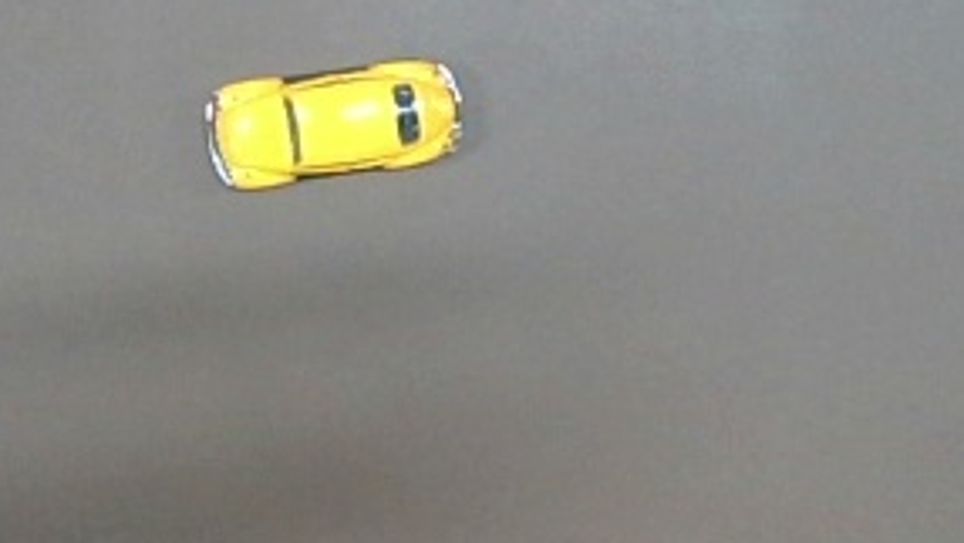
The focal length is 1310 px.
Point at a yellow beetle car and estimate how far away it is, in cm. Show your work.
Pixel: (375, 119)
Opposite edges: (211, 139), (459, 108)
Size in the image = sqrt((459 - 211)^2 + (139 - 108)^2) = 250 px
Physical size: about 10.8 cm
Depth = focal length * physical size / size in the image = 1310 * 10.8 / 250 = 56.6 cm
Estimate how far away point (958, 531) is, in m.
0.615
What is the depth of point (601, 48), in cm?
58.4
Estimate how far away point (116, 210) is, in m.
0.601
